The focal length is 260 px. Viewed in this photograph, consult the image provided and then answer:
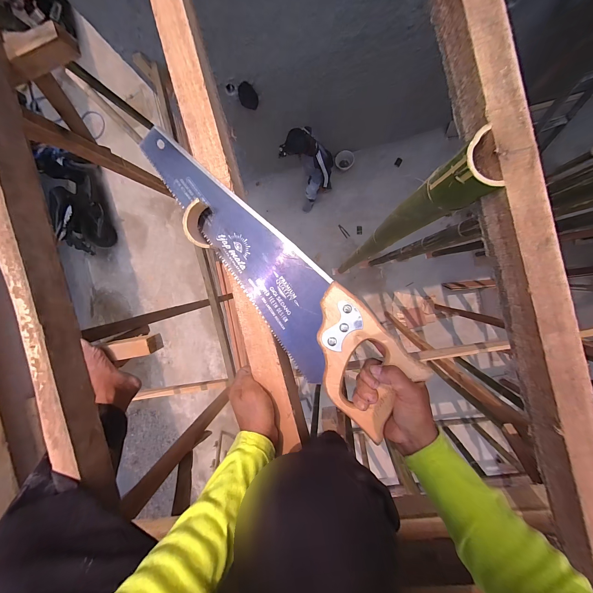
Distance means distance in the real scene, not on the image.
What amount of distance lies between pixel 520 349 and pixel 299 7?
2.636m

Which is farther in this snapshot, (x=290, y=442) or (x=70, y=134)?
(x=70, y=134)

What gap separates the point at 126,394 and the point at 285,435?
583 millimetres

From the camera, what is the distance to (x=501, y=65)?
321 mm

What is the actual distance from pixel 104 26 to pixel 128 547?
259.7 centimetres

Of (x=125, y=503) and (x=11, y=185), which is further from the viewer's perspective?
(x=125, y=503)

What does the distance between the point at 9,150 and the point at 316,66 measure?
2507 millimetres

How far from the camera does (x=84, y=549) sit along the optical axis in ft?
1.233

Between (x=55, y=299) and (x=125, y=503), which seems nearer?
(x=55, y=299)

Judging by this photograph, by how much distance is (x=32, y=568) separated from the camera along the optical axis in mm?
346

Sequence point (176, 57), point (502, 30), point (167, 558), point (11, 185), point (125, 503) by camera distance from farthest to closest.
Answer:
1. point (125, 503)
2. point (11, 185)
3. point (176, 57)
4. point (502, 30)
5. point (167, 558)

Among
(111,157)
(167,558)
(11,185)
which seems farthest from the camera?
(111,157)

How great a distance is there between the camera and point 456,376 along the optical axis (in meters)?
1.562

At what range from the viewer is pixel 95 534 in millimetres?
394

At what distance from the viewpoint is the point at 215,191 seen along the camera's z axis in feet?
1.243

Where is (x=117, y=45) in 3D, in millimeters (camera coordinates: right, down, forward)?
(-1193, -1671, 1701)

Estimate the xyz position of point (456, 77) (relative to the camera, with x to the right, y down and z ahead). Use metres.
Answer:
(0.229, -0.312, 0.365)

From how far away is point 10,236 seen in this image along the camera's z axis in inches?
17.39

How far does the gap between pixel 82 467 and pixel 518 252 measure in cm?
77.7

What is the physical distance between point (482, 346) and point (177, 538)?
2060 millimetres

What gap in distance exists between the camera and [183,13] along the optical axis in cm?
37.7

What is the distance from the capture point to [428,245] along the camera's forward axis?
171.3 cm

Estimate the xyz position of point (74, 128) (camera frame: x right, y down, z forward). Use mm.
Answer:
(-911, -690, 1048)
